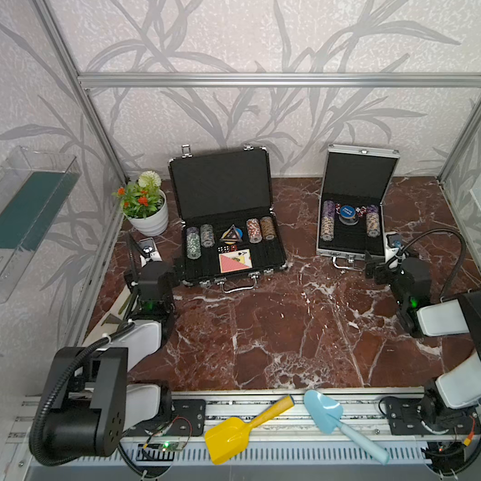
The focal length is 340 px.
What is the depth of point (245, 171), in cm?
103.0
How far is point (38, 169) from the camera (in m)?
0.82
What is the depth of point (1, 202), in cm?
71.7
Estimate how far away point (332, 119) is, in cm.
109.6
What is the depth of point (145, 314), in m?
0.70
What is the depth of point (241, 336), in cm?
86.9
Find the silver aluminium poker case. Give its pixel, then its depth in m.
(355, 186), 1.066 m
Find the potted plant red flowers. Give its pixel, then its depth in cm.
(143, 199), 96.3 cm
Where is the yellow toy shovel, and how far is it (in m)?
(227, 438), 0.720 m
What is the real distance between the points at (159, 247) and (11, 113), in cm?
50.4
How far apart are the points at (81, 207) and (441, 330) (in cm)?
100.6
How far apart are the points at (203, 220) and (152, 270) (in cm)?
36.4
